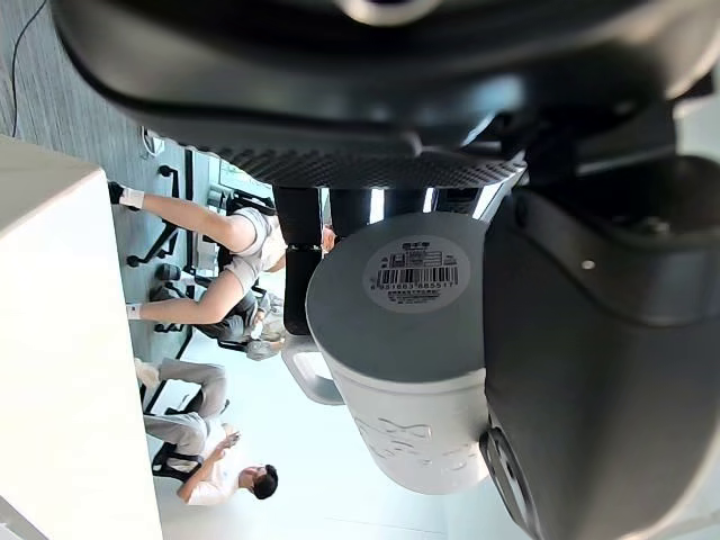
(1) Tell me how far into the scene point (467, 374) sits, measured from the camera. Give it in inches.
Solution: 2.8 inches
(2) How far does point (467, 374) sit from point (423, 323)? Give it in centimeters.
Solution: 1.6 centimeters
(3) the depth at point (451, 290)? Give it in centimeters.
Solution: 8.3 centimeters
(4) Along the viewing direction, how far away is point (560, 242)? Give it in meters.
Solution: 0.045 meters
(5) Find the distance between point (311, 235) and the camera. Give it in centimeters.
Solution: 13.1 centimeters
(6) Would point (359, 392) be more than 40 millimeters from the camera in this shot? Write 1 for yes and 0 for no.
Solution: 1
